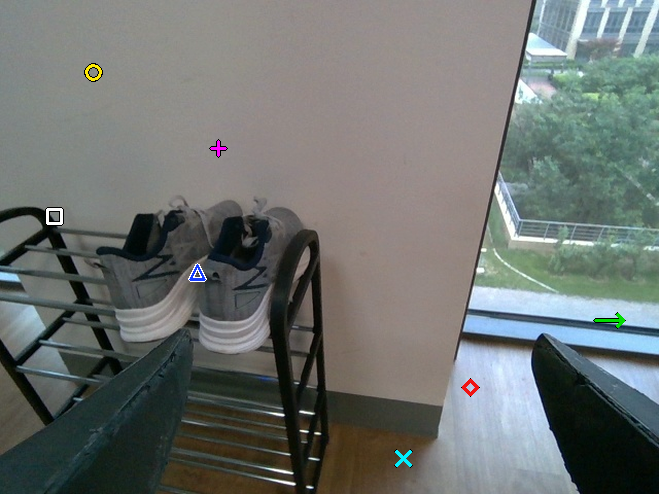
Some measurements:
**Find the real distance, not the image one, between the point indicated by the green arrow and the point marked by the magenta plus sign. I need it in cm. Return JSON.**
{"result_cm": 121.2}

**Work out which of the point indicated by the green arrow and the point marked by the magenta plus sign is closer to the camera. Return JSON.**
{"result": "point marked by the magenta plus sign"}

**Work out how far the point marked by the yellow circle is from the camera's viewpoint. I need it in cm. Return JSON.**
{"result_cm": 56.5}

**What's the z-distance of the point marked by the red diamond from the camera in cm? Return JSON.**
{"result_cm": 104.6}

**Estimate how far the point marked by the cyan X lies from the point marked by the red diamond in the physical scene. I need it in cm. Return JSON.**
{"result_cm": 27.6}

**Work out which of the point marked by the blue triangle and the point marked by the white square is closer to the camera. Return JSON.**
{"result": "point marked by the blue triangle"}

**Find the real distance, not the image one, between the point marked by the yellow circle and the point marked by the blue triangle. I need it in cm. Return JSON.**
{"result_cm": 37.2}

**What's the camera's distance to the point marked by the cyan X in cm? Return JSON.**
{"result_cm": 88.5}

